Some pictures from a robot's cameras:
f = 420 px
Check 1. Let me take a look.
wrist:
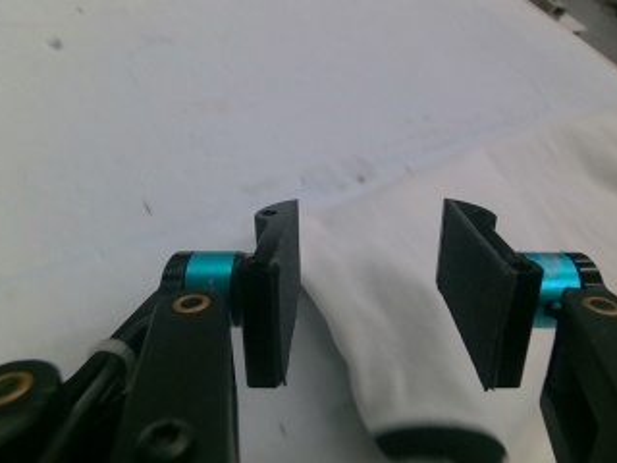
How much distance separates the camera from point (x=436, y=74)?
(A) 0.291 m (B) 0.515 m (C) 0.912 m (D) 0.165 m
(A) 0.291 m
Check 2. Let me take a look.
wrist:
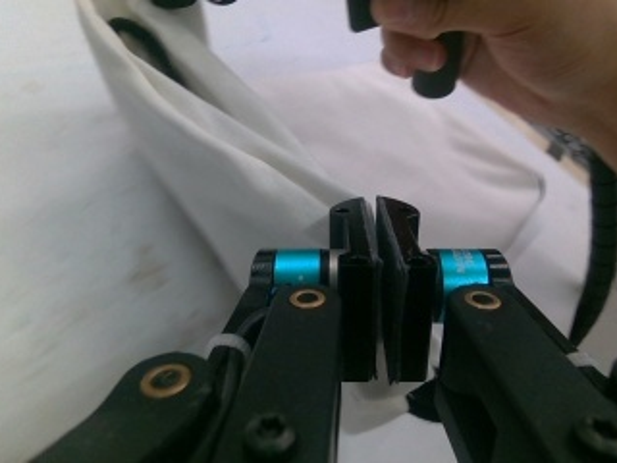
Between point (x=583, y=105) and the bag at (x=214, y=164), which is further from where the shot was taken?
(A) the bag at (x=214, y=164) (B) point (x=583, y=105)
(B) point (x=583, y=105)
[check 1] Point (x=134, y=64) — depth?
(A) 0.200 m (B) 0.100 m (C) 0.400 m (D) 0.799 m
(A) 0.200 m
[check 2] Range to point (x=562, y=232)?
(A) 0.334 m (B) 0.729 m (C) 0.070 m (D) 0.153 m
(A) 0.334 m
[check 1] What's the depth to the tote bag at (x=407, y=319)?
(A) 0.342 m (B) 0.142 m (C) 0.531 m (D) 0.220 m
(B) 0.142 m
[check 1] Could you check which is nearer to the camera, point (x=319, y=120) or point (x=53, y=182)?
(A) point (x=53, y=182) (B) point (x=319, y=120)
(A) point (x=53, y=182)
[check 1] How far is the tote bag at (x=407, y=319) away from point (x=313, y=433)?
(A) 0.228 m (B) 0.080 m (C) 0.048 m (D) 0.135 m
(C) 0.048 m
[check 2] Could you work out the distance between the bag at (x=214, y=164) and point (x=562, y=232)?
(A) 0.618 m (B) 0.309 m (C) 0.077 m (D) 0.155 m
(B) 0.309 m
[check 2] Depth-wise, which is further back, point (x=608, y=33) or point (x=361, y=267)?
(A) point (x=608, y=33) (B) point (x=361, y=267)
(A) point (x=608, y=33)
